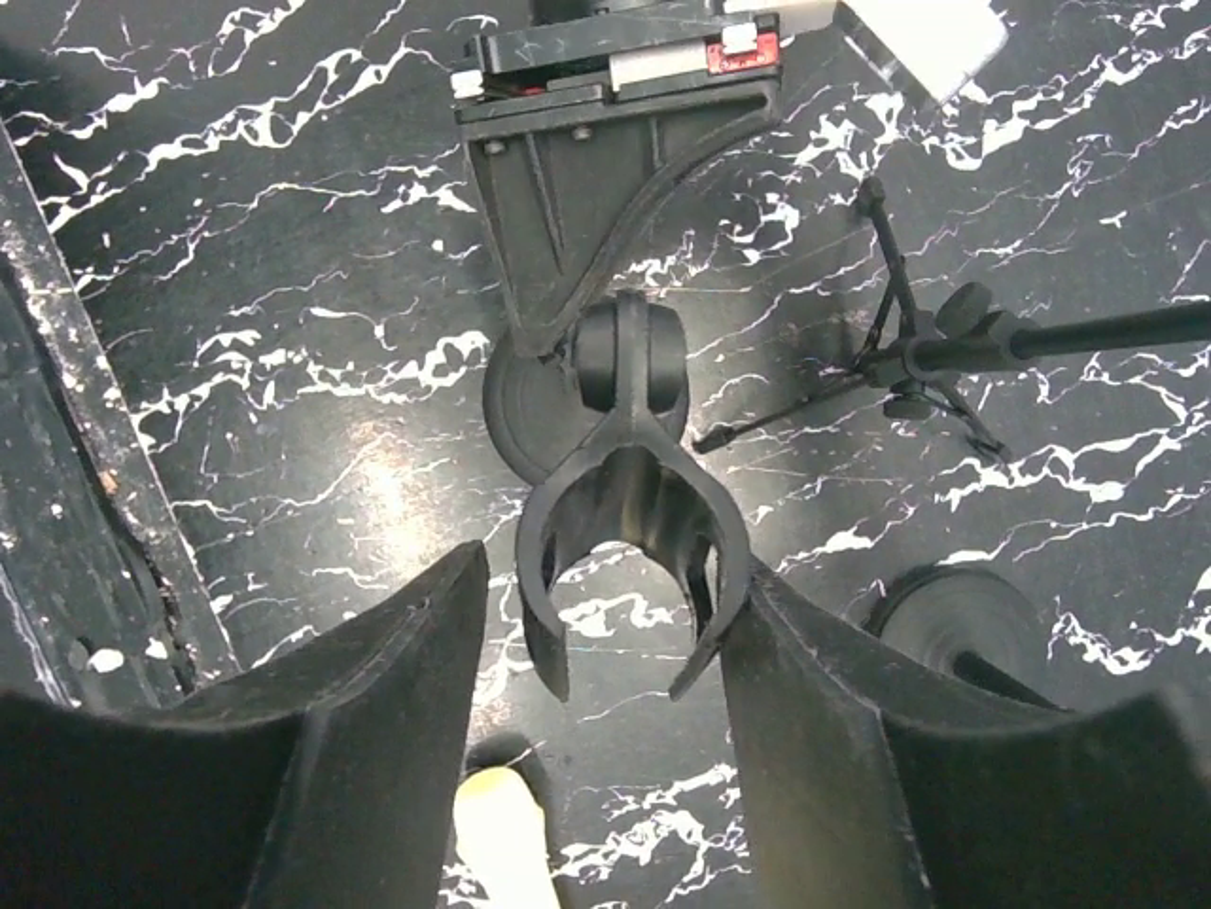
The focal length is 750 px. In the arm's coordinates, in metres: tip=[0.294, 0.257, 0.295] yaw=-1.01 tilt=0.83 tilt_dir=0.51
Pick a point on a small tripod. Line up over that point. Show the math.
Small tripod: pixel (965, 339)
Spot straight below the gripper: (577, 476)
Offset right in the picture ≈ 0.144 m
Offset up in the picture ≈ 0.060 m
Picture right, in the arm's axes = (cos(yaw), sin(yaw)) = (cos(-1.01), sin(-1.01)) = (0.532, -0.847)
Picture up, in the arm's axes = (-sin(yaw), cos(yaw)) = (0.847, 0.532)
Move = offset right × picture right + offset up × picture up = 0.144 × (0.532, -0.847) + 0.060 × (0.847, 0.532) = (0.127, -0.090) m
New position = tip + move = (0.294, 0.257) + (0.127, -0.090) = (0.421, 0.167) m
Length of the move = √(0.127² + (-0.090)²) = 0.156 m
Lined up already (within 0.02 m)? 0.156 ≥ 0.02, so no
